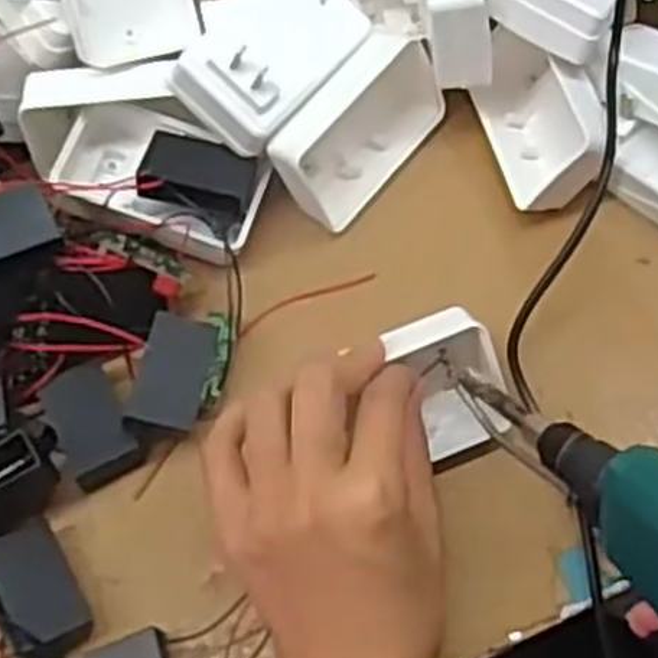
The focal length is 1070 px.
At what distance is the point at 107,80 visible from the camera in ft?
1.66

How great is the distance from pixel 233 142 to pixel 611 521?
0.24 metres

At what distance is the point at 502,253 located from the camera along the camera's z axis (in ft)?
1.66

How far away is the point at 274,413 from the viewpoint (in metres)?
0.40

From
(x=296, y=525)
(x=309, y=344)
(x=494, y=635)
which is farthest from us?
(x=309, y=344)

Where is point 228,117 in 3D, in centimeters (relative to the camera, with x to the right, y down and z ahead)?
(-4.5, -9.6, 48.7)

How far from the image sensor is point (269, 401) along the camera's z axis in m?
0.40

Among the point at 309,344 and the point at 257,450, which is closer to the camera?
the point at 257,450

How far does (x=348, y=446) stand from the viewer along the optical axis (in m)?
0.40

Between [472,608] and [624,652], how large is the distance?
0.06 meters

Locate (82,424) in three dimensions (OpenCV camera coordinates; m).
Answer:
(-0.104, 0.040, 0.484)

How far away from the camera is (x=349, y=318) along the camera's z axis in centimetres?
50.7

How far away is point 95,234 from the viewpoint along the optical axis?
0.48 metres

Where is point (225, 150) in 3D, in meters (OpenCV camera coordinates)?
(-0.048, -0.085, 0.511)

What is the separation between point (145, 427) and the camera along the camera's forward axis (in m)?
0.48

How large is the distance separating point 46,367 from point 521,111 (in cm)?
25.4

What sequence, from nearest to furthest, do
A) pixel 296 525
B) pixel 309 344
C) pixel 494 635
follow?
1. pixel 296 525
2. pixel 494 635
3. pixel 309 344

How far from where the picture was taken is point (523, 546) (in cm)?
45.8

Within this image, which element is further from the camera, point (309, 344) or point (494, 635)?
point (309, 344)

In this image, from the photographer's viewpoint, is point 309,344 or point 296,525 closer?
point 296,525

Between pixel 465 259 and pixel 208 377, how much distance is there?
13.1 centimetres

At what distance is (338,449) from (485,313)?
13.8cm
